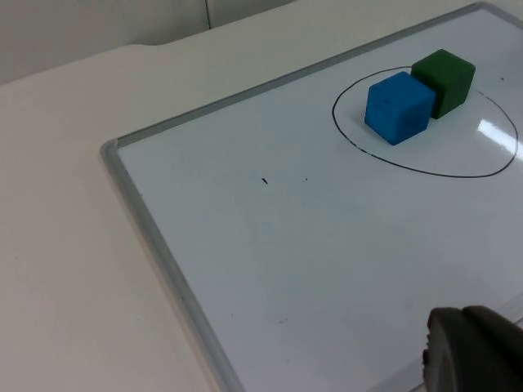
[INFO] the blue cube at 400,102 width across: 80 mm.
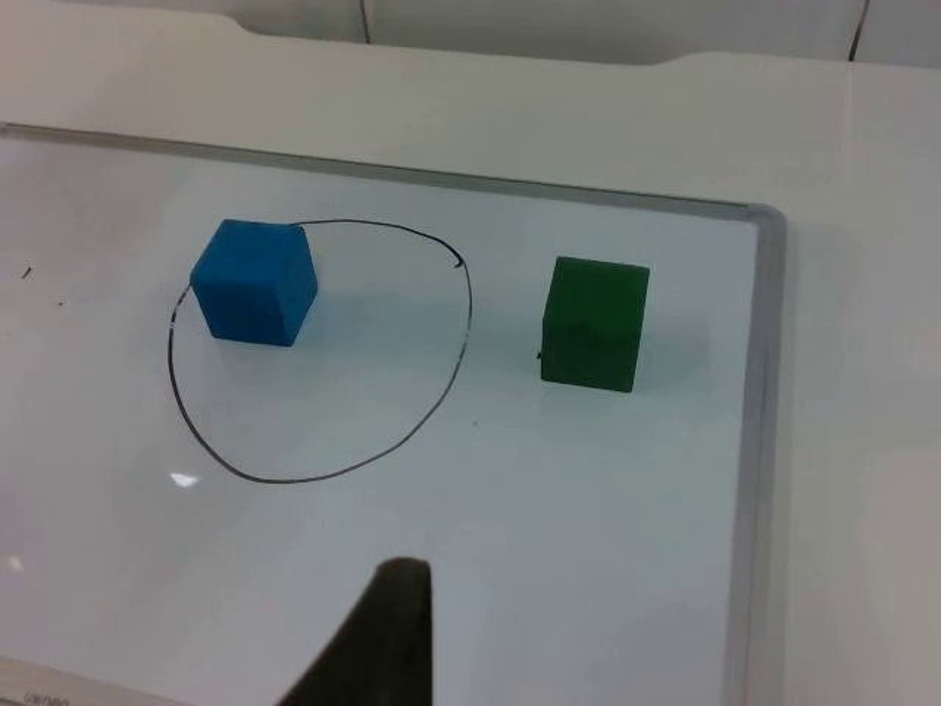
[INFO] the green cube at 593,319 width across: 48 mm.
